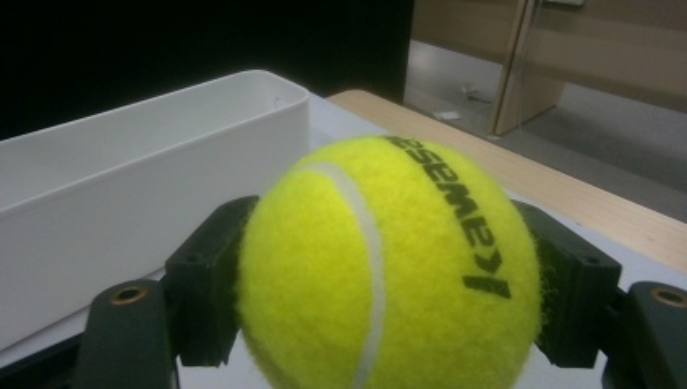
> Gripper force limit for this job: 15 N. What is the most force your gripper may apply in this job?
15 N
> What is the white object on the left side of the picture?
An open rectangular plastic bin
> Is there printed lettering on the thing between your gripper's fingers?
Yes, dark lettering.
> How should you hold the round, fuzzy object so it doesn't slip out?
Grip it firmly around its middle, from opposite sides.
> Of the spot at pixel (634, 136) and the ball seen at (386, 268), is the latter farther from the camera? Write 1 for yes and 0 for no.
0
> Could you check which is nearer to the camera, the spot at pixel (337, 99) or the spot at pixel (268, 216)?
Of the spot at pixel (337, 99) and the spot at pixel (268, 216), the shallower in depth is the spot at pixel (268, 216).
